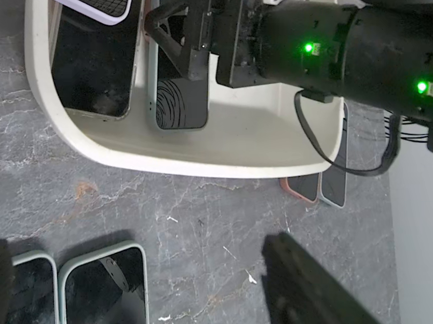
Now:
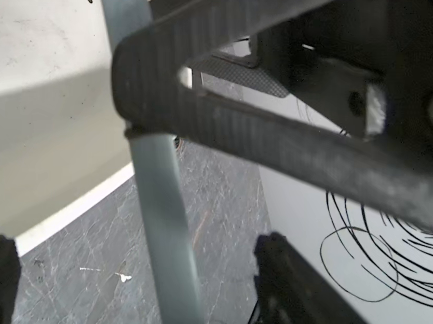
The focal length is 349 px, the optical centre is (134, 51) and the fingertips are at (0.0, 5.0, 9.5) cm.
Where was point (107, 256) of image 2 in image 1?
[242, 252]
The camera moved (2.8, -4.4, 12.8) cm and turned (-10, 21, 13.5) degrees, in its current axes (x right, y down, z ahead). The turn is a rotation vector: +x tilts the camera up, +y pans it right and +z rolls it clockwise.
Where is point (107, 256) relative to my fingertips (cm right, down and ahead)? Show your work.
Same point in image 1: (242, 252)
Lens distortion: small
With the camera's turn undone = (242, 252) rotated by (10, -21, -13.5) degrees = (140, 157)
Parallax in y = 157 - 256 = -99 px
Pixels from centre = 157 - 51 = 106 px
Depth = (focal length * move down - pixels from centre * move ahead) / parallax = (349 * (-4.4) - 106 * 12.8) / (-99) = (-1535.6 - 1356.8) / (-99) = -2892.4 / (-99) = 29.2 cm
Right of the camera ~ -2.3 cm
Down from the camera ~ 16.1 cm
Offset = (right, down, depth) - fingertips = (-2.3, 16.1, 29.2) - (0.0, 5.0, 9.5) = (-2.3, 11.1, 19.7) cm
Between the fingers? no
